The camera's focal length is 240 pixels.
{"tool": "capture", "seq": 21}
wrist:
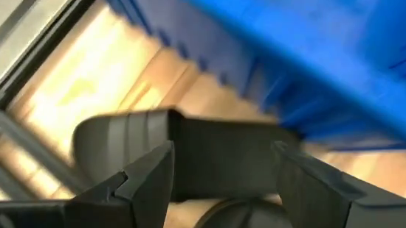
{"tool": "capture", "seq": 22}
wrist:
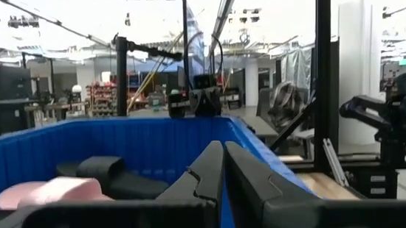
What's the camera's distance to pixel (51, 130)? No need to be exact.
0.53 m.
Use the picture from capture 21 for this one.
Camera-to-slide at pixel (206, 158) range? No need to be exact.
0.28 m.
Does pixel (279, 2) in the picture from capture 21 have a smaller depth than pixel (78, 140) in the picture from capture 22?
Yep.
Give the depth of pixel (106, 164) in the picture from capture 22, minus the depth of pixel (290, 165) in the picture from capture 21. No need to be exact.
0.43 m.
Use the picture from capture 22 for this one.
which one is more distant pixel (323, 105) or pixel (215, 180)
Pixel (323, 105).
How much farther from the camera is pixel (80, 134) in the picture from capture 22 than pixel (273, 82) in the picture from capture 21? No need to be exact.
0.44 m.
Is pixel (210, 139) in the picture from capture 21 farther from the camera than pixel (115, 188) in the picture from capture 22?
Nope.
